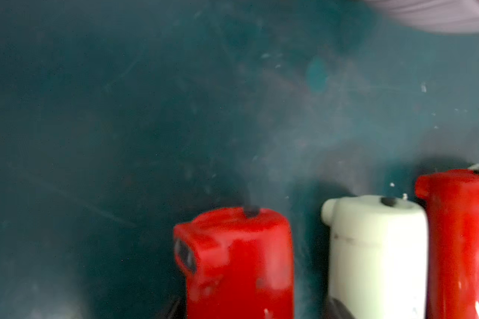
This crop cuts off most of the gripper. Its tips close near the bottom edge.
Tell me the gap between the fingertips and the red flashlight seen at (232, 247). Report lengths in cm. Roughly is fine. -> approximately 4 cm
